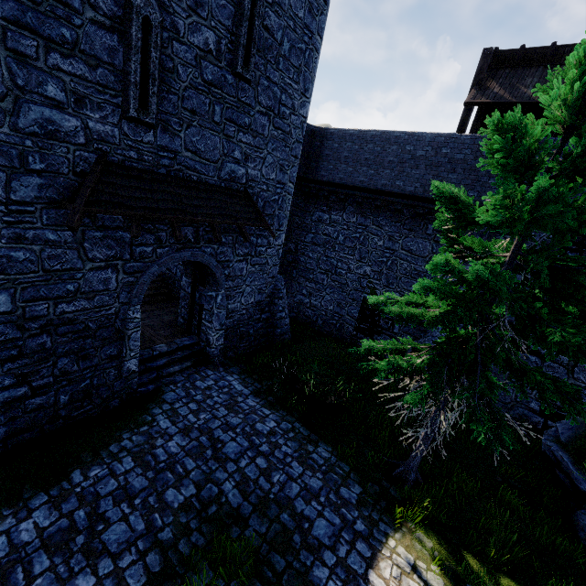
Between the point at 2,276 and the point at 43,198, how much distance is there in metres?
1.74

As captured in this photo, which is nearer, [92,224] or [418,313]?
[418,313]

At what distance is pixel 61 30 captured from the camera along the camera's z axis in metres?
5.32

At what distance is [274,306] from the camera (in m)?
13.4

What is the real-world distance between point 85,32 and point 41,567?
936 centimetres

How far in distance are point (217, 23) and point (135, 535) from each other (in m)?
11.5

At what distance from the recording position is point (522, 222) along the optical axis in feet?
15.9

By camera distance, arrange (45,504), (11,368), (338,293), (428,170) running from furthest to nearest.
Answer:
(338,293)
(428,170)
(11,368)
(45,504)

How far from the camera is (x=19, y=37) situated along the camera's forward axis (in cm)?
495

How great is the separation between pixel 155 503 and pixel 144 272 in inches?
215

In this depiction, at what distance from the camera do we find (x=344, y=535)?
6047 mm

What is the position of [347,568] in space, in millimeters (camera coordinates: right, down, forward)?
(1025, 5176, 5512)

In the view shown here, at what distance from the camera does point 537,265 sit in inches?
203

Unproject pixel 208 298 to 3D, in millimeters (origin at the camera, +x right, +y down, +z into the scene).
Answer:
(-3157, 188, 10922)

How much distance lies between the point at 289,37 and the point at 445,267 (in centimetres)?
931

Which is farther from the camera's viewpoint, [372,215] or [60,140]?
[372,215]

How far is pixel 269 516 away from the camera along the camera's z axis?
20.6 feet

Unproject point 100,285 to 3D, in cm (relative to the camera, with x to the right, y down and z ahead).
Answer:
(-481, -19, 731)

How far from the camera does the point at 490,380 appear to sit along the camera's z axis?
5.43 metres

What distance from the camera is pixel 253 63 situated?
27.9ft

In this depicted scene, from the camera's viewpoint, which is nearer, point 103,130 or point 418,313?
point 418,313

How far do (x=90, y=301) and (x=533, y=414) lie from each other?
639 inches

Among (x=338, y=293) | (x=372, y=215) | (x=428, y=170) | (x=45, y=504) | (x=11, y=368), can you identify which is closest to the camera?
(x=45, y=504)
